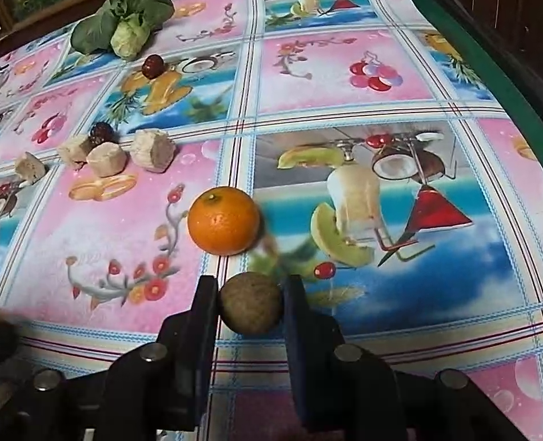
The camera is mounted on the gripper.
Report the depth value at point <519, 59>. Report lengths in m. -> 0.208 meters
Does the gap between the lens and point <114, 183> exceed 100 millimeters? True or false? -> True
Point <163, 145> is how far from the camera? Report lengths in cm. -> 19.3 centimeters
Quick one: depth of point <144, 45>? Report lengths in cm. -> 34.7 centimeters
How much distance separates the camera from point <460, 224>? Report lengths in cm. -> 14.7 centimeters
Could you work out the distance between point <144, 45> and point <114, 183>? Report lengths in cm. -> 23.4 centimeters
